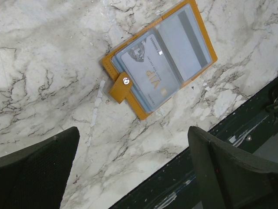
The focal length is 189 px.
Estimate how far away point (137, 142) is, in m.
0.285
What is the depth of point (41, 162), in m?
0.092
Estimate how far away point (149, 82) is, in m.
0.253
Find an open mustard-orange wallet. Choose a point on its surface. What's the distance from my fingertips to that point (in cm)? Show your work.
Where the fingertips would meet: at (133, 130), depth ≈ 14.9 cm
Open mustard-orange wallet: at (120, 90), depth ≈ 23.7 cm
Ahead = object depth - fingertip depth = 23.7 - 14.9 = 8.8 cm
Right of the fingertips ≈ -2.1 cm
Down from the fingertips ≈ -3.9 cm
Total distance = √(ahead² + right² + down²) = √(8.8² + (-2.1)² + (-3.9)²) = 9.9 cm
